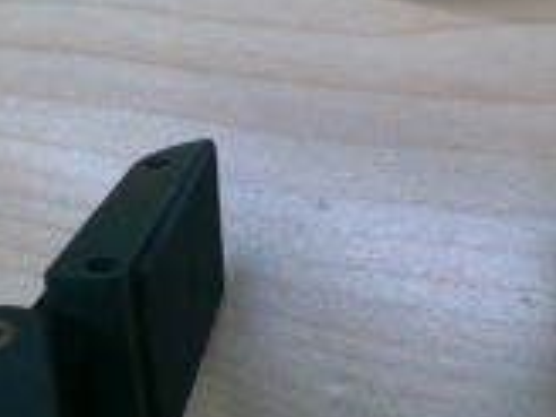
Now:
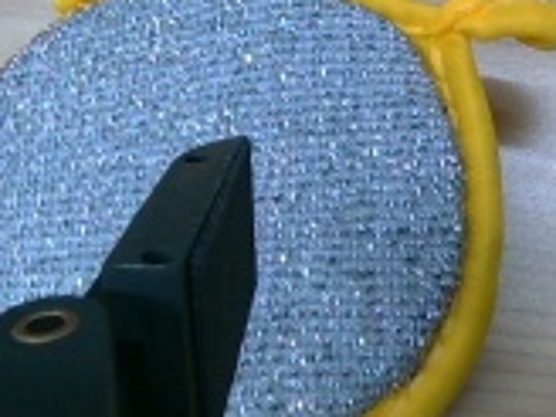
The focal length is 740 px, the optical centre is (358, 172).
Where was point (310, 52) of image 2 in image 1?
out of view
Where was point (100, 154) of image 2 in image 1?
out of view
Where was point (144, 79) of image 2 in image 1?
out of view
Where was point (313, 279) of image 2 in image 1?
out of view
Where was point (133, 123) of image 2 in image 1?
out of view
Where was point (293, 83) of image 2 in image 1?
out of view
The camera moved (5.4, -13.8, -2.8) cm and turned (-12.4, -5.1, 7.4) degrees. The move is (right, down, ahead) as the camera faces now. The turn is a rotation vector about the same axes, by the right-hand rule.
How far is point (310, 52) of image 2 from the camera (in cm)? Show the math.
In image 1: out of view, so can't triangulate
Depth by eye ≈ 14.7 cm
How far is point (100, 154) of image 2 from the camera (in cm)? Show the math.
In image 1: out of view, so can't triangulate
Depth by eye ≈ 14.7 cm
